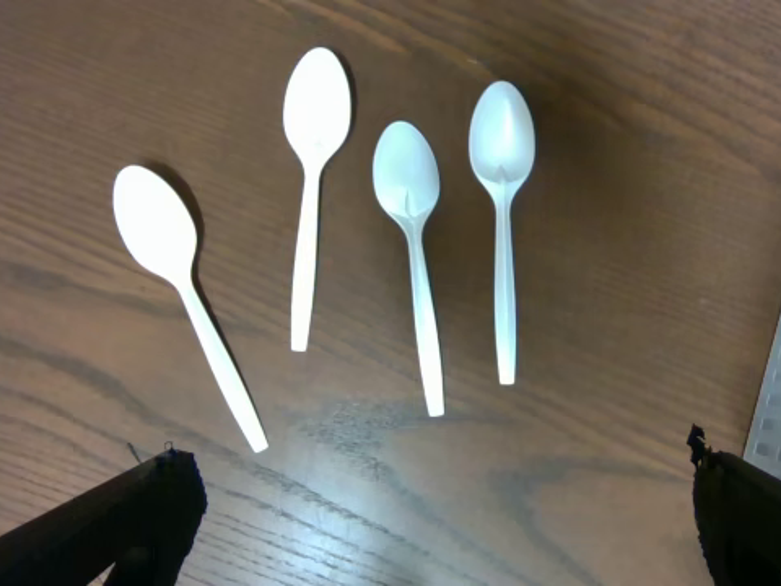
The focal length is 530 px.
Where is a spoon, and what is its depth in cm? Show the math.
Location: (153, 218)
Edge pixels: (127, 168), (266, 446)
Span in pixels = sqrt((266 - 127)**2 + (446 - 168)**2) = 311 px
Physical span ~ 16.9 cm
Distance from the camera = focal length * physical span / span in pixels = 530 * 16.9 / 311 = 28.8 cm
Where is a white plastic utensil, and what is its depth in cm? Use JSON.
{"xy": [316, 111], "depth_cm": 29.7}
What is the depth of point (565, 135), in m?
0.31
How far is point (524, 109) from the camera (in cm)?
29.3
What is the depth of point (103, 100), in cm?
30.0
